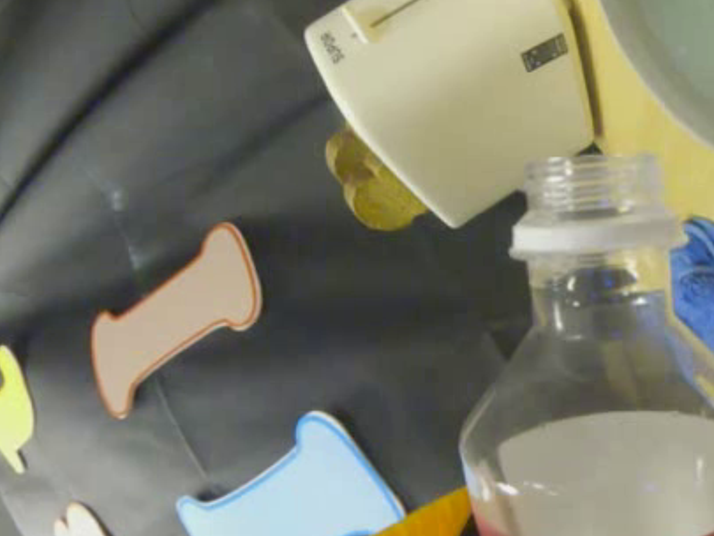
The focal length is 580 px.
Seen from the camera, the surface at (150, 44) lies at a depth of twenty-six inches.
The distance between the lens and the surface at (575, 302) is four inches.
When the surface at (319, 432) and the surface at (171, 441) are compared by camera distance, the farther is the surface at (171, 441).
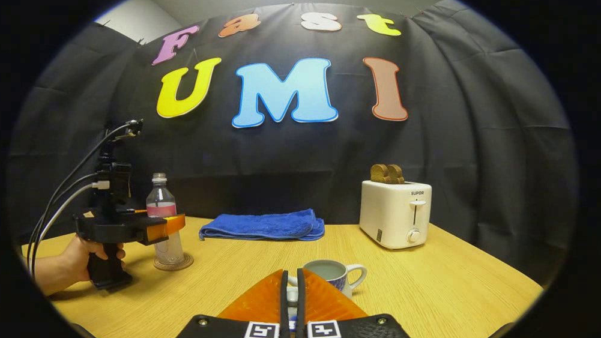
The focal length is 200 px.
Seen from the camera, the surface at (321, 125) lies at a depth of twenty-four inches.
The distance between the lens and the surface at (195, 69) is twenty-five inches.
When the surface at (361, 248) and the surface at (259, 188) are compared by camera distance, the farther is the surface at (259, 188).
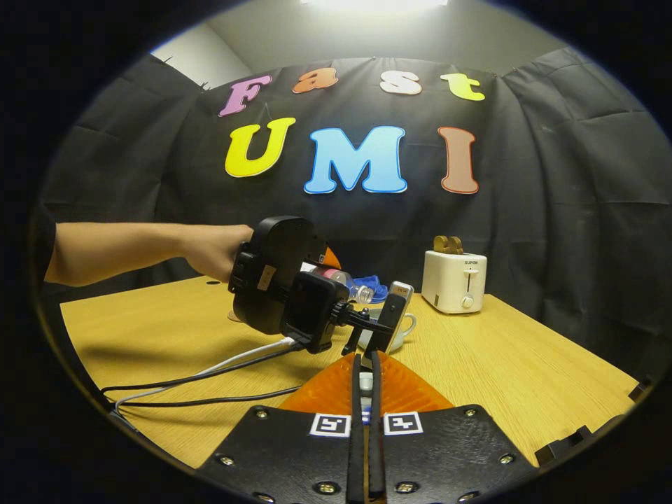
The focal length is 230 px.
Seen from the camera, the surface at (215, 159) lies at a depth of thirty-three inches.
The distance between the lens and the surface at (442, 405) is three inches.
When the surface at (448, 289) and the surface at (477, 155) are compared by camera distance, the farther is the surface at (477, 155).
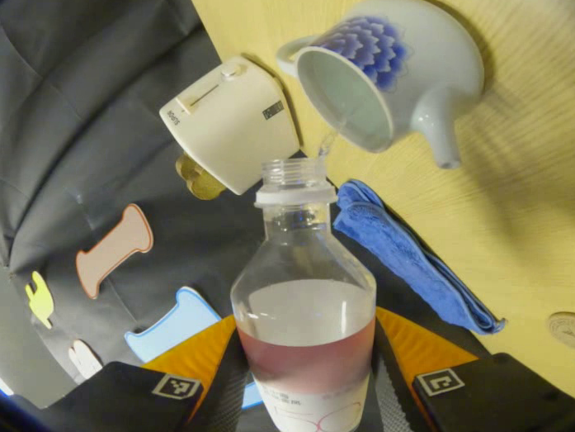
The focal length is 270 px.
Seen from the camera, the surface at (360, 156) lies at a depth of fifteen inches.
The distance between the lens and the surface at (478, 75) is four inches.
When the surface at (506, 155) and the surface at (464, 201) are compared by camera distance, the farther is the surface at (464, 201).
